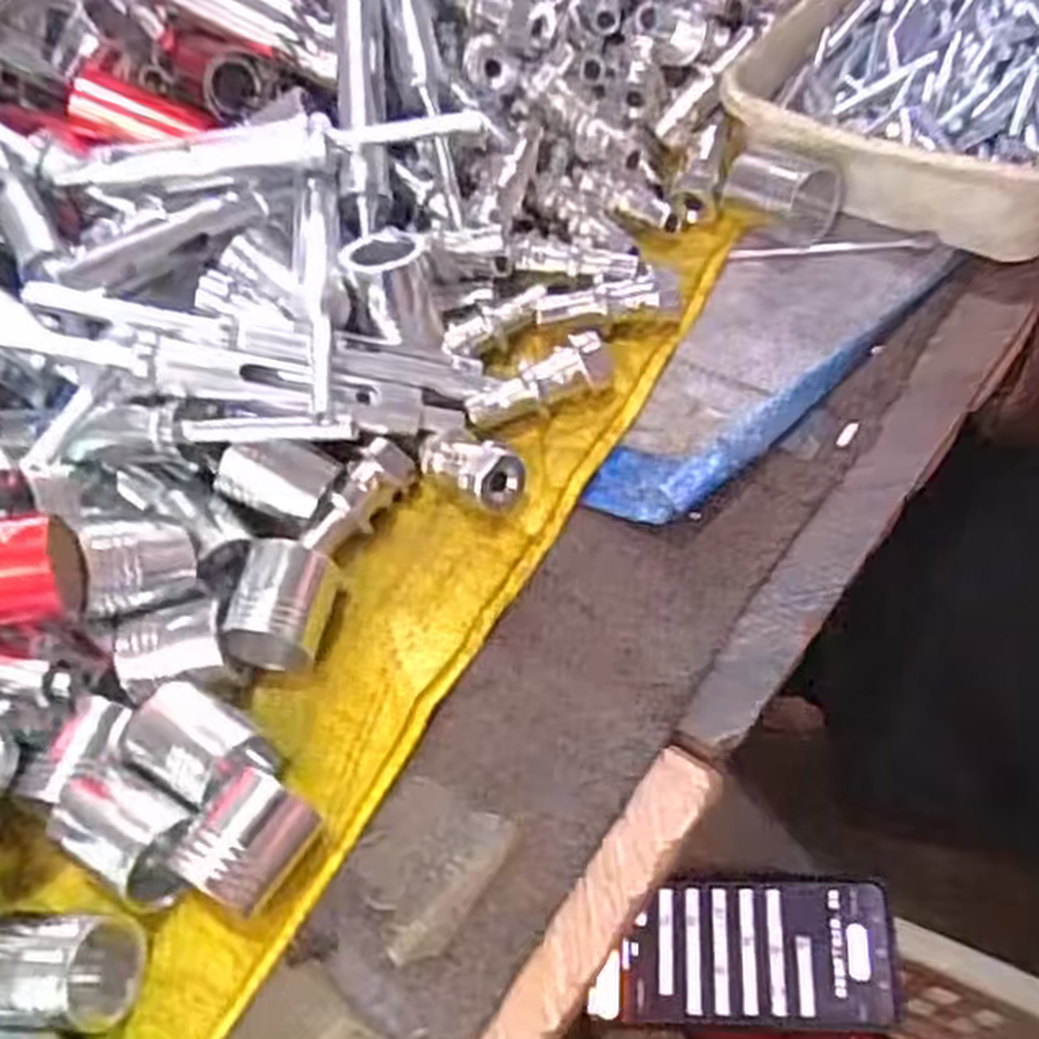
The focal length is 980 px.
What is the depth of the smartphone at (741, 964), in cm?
50.2
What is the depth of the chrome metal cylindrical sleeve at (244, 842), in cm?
26.8
